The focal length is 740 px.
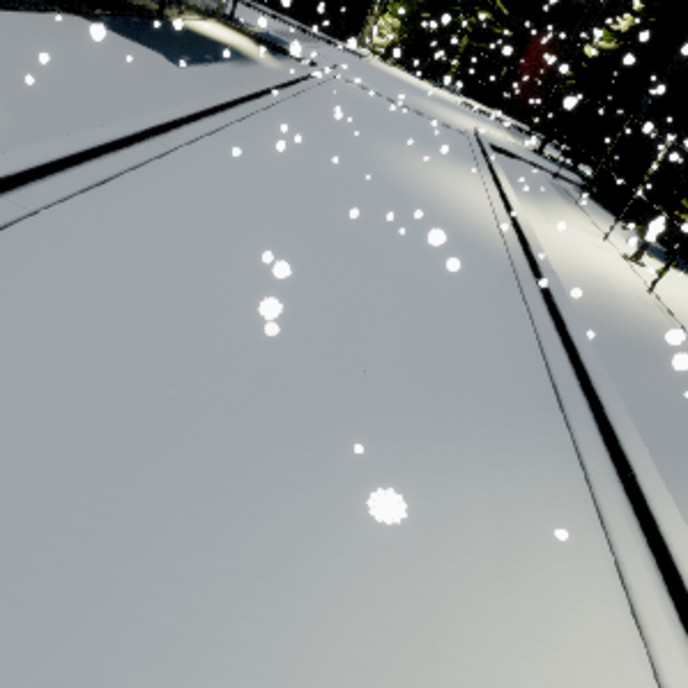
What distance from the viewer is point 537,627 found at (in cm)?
534

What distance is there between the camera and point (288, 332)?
8047 millimetres

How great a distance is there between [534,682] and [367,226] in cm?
992

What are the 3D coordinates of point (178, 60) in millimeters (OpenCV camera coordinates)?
(-4655, -7604, 20914)

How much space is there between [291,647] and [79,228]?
564cm

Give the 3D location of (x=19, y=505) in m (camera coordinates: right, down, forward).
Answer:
(-1.92, 0.94, 4.04)

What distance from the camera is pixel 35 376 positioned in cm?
526

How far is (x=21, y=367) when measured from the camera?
5260 millimetres

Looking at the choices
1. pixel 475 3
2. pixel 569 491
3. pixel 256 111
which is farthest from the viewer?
pixel 475 3

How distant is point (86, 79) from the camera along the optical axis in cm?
1474

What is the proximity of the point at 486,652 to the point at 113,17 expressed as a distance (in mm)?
22538

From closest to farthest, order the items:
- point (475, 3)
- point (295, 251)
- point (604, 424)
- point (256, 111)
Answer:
1. point (604, 424)
2. point (295, 251)
3. point (256, 111)
4. point (475, 3)

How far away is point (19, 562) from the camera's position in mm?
3663

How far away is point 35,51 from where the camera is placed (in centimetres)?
1430

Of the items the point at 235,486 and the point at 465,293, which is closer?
the point at 235,486

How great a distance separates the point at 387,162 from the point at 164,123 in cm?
901

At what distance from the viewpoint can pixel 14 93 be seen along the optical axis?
12.2m

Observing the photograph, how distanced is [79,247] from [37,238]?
43cm

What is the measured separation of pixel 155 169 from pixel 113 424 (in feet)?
22.9

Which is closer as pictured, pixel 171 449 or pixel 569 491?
pixel 171 449

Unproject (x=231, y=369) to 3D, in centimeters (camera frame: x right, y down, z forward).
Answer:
(-106, 25, 673)

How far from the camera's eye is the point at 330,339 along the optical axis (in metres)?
8.41

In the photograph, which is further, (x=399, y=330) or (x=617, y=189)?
(x=617, y=189)
